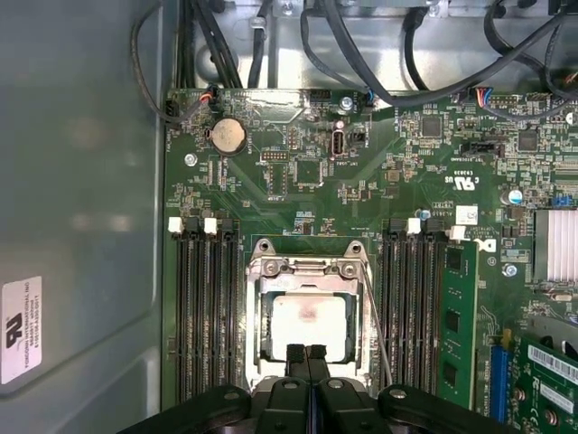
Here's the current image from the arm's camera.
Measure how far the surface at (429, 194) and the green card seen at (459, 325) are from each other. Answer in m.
The distance is about 0.076 m.

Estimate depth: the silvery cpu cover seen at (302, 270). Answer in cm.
It's about 21.3 cm away.

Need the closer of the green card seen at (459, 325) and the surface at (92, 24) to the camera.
The surface at (92, 24).

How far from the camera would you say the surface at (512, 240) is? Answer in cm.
21.4 cm.

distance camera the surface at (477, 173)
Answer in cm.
It's roughly 21.5 cm from the lens.

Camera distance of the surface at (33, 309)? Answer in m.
0.117 m, roughly.

